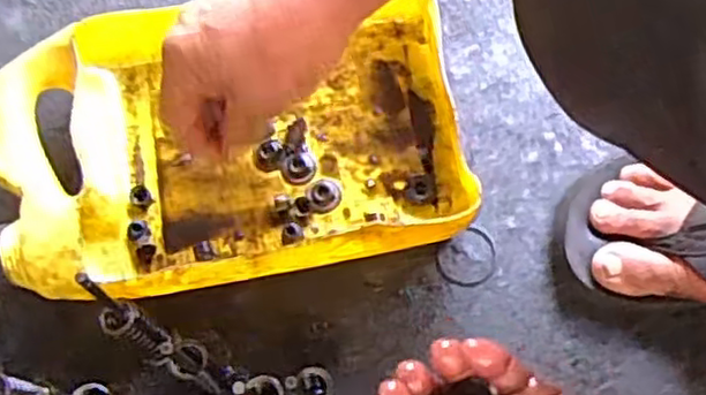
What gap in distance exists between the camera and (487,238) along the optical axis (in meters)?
0.499

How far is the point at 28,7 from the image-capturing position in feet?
1.877

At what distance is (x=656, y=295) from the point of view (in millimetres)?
467

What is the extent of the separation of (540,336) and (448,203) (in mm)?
103

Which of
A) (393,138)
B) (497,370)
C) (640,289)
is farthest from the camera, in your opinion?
(393,138)

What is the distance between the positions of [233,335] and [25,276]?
0.125 m

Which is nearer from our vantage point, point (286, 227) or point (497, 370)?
point (497, 370)

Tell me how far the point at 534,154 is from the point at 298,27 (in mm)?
231

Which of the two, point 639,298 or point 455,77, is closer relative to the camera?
point 639,298

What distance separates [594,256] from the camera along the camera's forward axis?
1.549 ft

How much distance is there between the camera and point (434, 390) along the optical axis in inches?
12.89

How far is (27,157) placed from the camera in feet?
1.531

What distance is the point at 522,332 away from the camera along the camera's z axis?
0.480m

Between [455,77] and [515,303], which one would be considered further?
[455,77]

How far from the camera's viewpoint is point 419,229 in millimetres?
449

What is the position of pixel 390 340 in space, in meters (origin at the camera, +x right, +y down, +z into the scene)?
(0.024, 0.090, 0.482)

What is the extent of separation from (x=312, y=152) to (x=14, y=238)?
19.1 cm

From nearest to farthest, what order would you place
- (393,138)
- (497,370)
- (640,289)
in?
(497,370)
(640,289)
(393,138)

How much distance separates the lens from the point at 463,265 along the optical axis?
49.4 cm

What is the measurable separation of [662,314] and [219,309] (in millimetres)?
277

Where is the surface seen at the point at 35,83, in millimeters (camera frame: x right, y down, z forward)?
(-198, -71, 483)

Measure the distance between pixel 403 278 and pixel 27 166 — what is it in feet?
0.788

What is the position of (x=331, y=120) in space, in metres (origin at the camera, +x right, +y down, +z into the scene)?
(-0.015, -0.053, 0.526)
